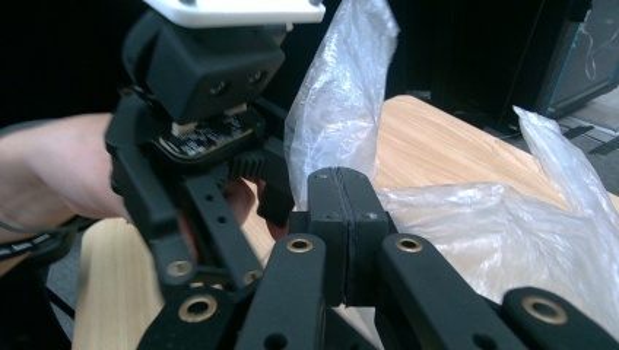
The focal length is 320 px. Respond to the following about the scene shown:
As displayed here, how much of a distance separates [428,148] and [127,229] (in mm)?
455

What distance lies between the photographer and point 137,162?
9.6cm

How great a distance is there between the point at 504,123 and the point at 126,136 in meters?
1.55

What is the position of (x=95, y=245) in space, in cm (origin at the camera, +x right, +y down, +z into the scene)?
(-29.2, 9.7, 43.2)

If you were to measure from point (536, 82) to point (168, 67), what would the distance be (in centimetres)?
147.1

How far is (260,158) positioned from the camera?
0.496 feet

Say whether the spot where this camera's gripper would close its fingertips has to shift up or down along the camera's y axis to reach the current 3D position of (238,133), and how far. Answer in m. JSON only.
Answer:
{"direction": "up", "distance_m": 0.025}

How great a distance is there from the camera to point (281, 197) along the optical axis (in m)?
0.17

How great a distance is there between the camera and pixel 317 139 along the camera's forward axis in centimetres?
14.8

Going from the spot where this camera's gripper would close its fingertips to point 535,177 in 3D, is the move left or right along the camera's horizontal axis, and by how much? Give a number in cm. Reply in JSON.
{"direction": "right", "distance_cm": 28.0}

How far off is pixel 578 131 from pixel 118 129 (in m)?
1.82

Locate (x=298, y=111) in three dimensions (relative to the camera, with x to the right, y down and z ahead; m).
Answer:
(-0.005, -0.031, 0.154)

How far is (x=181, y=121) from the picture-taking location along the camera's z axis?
4.62 inches

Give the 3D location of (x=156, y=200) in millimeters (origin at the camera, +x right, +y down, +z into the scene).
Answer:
(-48, 8, 100)

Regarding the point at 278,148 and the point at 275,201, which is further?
the point at 275,201

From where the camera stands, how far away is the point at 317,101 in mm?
156

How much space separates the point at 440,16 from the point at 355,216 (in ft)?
4.92

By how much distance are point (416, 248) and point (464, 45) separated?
1.47 m

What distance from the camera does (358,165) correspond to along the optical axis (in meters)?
0.15

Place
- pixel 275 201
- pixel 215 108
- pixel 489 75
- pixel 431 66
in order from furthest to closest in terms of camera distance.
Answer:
pixel 431 66, pixel 489 75, pixel 275 201, pixel 215 108

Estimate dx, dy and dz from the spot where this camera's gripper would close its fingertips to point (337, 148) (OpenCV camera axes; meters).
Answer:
(0.005, -0.019, 0.035)

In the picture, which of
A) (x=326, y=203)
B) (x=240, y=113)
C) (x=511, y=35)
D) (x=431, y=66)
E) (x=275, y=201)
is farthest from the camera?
(x=431, y=66)

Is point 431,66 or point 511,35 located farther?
point 431,66

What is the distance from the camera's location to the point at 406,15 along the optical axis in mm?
1274

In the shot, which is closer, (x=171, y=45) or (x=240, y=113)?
(x=171, y=45)

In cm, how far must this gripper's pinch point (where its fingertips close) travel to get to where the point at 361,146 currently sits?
4.7

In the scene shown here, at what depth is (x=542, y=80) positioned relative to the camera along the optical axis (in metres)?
1.19
